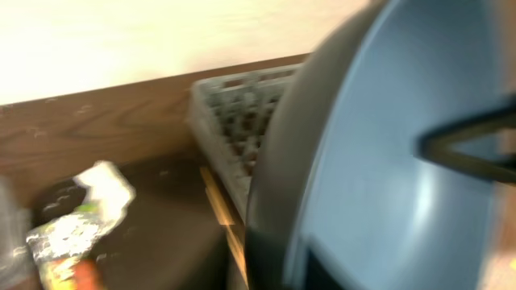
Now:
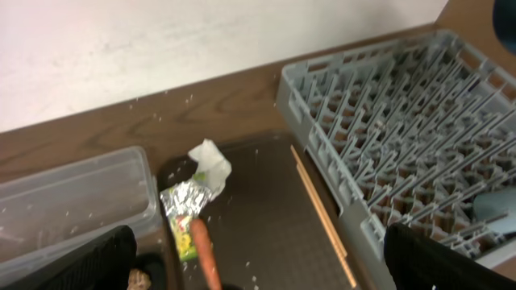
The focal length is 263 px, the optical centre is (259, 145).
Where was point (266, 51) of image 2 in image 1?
[178, 61]
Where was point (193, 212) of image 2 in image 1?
[79, 251]
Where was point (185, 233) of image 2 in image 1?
[64, 280]
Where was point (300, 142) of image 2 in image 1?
[210, 163]
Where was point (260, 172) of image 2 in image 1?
[165, 197]
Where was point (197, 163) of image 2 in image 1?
[85, 190]
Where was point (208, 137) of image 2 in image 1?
[104, 157]
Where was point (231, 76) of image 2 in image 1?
[138, 85]
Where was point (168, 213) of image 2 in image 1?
[37, 260]
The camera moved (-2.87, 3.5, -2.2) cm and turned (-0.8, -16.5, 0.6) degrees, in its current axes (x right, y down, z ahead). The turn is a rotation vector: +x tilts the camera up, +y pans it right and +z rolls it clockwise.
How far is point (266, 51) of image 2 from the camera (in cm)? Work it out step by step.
Same point in image 1: (178, 61)
Lens distortion: small
Without the rotation = (178, 61) rotated by (0.8, 16.5, -0.6) degrees = (255, 61)
Parallax in x = 255 − 266 = -11 px
Pixels from centre = 255 − 259 = -4 px
Depth = (focal length × move right − pixels from centre × move ahead) / parallax = (263 × (-2.87) − (-4) × (-2.2)) / (-11) = (-754.81 − 8.8) / (-11) = -763.61 / (-11) = 69.4 cm
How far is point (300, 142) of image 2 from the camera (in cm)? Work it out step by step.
Same point in image 1: (210, 163)
Lens distortion: small
Without the rotation = (210, 163) rotated by (0.8, 16.5, -0.6) degrees = (287, 159)
Parallax in y = 159 − 142 = 17 px
Pixels from centre = 159 − 145 = 14 px
Depth = (focal length × move down − pixels from centre × move ahead) / parallax = (263 × 3.5 − 14 × (-2.2)) / 17 = (920.5 − (-30.8)) / 17 = 951.3 / 17 = 56.0 cm
